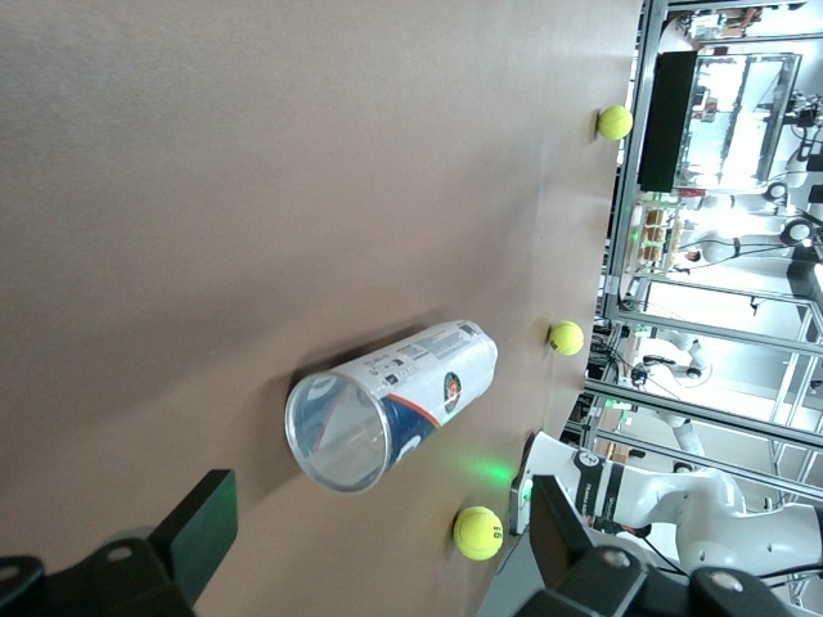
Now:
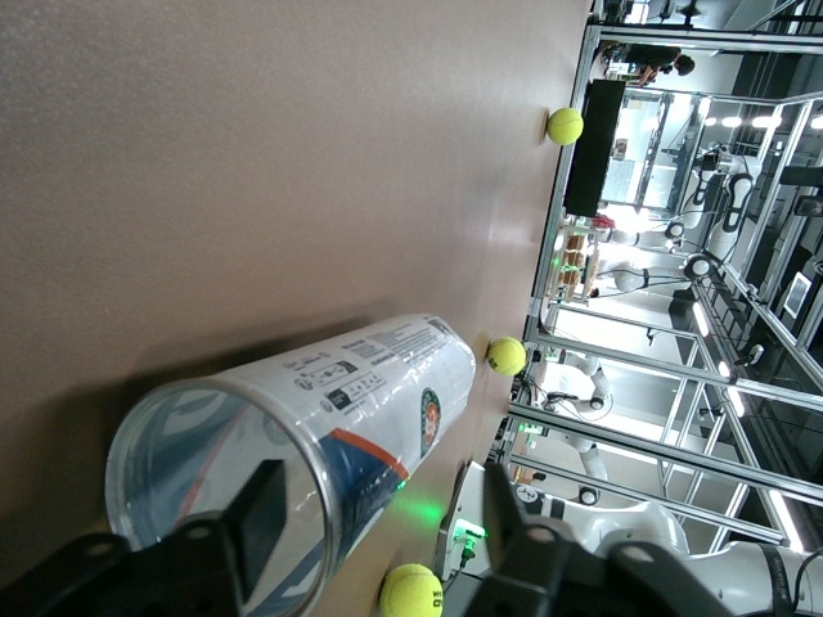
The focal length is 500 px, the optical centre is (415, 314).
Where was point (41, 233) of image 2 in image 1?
[260, 313]
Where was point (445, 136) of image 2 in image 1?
[476, 183]
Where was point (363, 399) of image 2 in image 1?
[405, 379]
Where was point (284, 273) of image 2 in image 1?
[363, 307]
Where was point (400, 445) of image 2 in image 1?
[429, 404]
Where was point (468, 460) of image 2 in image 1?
[537, 431]
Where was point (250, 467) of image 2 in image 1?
[350, 420]
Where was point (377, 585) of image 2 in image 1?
[450, 521]
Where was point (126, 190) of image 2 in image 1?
[287, 287]
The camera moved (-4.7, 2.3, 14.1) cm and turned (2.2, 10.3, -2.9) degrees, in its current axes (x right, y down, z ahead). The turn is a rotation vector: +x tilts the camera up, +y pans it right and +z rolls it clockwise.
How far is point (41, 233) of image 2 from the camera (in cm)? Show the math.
Match in image 1: (260, 313)
Lens distortion: small
Without the rotation = (260, 313) rotated by (-2.2, -10.3, 2.9) degrees = (154, 322)
Parallax in x = 154 − 41 = 113 px
Pixels from centre = 154 − 415 = -261 px
Depth = (focal length × move right − pixels from centre × move ahead) / parallax = (500 × (-4.7) − (-261) × 14.1) / 113 = (-2350 − (-3680.1)) / 113 = 1330.1 / 113 = 11.8 cm
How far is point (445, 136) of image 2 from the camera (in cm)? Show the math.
Match in image 1: (476, 183)
Lens distortion: small
Without the rotation = (476, 183) rotated by (-2.2, -10.3, 2.9) degrees = (392, 205)
Parallax in y = 205 − 136 = 69 px
Pixels from centre = 205 − 314 = -109 px
Depth = (focal length × move down − pixels from centre × move ahead) / parallax = (500 × 2.3 − (-109) × 14.1) / 69 = (1150 − (-1536.9)) / 69 = 2686.9 / 69 = 38.9 cm
